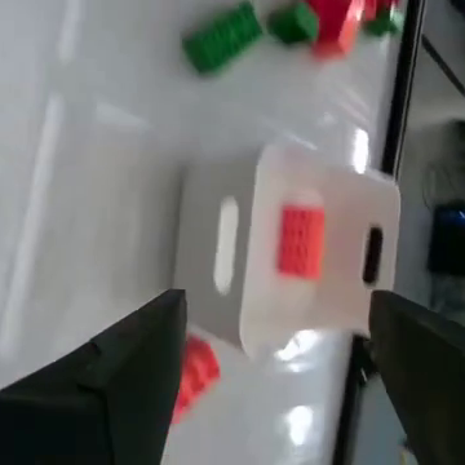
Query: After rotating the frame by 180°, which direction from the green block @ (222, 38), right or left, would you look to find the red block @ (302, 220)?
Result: left
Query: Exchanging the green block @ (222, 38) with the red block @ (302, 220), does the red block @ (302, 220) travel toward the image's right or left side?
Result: left
